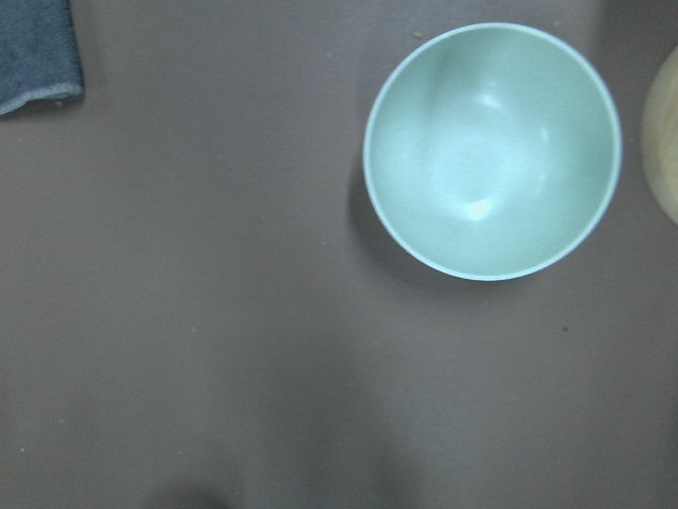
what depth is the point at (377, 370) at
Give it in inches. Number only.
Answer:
13.2
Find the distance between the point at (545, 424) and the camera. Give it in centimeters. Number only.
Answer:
33.5
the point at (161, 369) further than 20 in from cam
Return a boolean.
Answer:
False
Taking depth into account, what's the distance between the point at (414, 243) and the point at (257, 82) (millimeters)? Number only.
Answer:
145
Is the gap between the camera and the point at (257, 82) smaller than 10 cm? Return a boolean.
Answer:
False
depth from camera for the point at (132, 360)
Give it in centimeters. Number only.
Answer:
34.3
